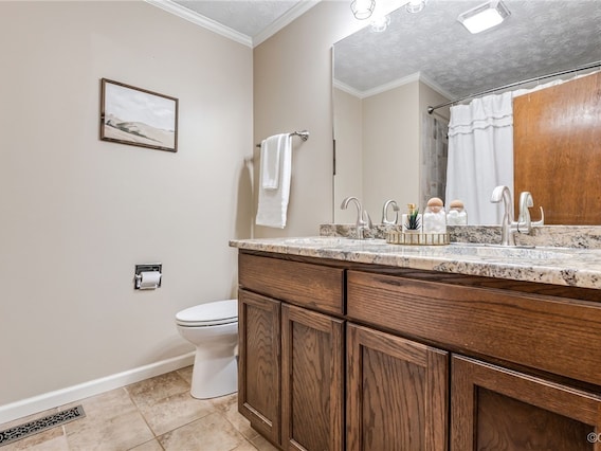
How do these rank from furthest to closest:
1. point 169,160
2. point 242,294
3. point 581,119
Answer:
point 169,160, point 242,294, point 581,119

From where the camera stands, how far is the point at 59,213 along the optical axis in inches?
68.1

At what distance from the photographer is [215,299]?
2.33 metres

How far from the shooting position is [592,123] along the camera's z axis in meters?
0.97

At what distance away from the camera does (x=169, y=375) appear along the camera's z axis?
205cm

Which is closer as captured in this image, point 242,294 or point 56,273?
point 242,294

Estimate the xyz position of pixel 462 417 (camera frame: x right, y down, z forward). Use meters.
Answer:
(0.37, 0.44, 0.68)

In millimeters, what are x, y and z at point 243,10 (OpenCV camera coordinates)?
(-379, -1461, 2121)

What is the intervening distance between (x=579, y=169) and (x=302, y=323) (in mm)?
1079

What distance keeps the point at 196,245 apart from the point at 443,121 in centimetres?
174

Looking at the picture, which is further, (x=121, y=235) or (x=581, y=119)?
(x=121, y=235)

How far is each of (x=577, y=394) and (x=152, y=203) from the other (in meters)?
2.14

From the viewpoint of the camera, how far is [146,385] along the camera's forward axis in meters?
1.92

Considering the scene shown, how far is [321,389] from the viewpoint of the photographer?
3.40 ft

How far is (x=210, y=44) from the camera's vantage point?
7.50 ft

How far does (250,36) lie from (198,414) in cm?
259

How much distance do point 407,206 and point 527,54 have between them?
2.39 ft

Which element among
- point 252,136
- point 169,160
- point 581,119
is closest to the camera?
point 581,119

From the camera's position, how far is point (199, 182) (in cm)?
225

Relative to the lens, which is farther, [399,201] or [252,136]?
[252,136]

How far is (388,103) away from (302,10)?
101cm

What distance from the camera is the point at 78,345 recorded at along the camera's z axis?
1787 millimetres

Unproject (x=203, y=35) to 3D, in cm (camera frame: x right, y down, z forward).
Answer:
(-69, -136, 226)
